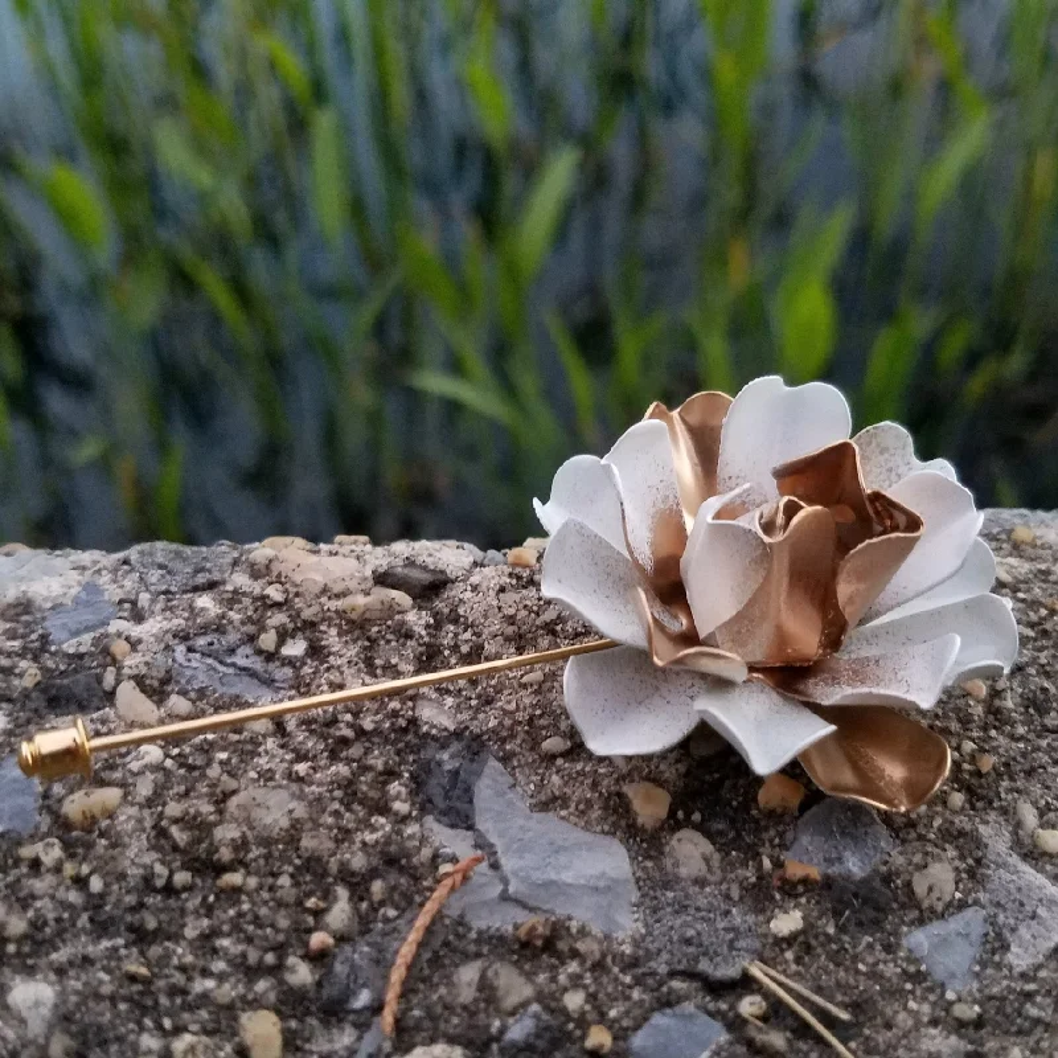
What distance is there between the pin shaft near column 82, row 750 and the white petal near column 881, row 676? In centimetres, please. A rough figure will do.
Approximately 6 centimetres.

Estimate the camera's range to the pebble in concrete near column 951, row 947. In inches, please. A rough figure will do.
Approximately 5 inches.

